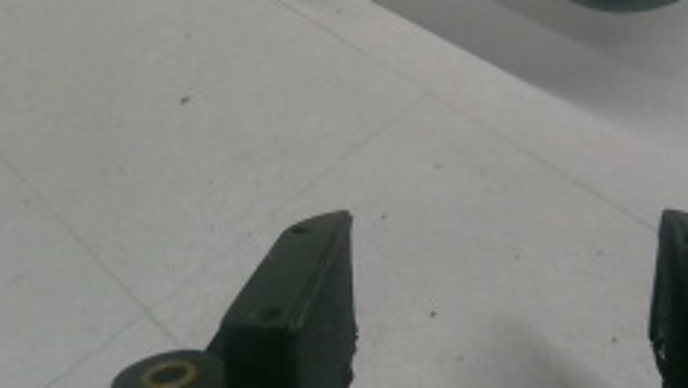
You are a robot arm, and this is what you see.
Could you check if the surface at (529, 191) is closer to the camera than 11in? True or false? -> true
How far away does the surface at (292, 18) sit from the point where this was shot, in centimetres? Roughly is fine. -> The surface at (292, 18) sits about 21cm away.
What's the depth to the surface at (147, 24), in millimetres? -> It's roughly 216mm from the lens.
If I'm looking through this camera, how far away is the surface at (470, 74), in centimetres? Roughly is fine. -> 18cm, roughly.
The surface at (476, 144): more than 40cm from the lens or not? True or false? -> false
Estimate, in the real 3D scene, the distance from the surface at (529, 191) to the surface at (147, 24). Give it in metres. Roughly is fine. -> They're about 0.13m apart.
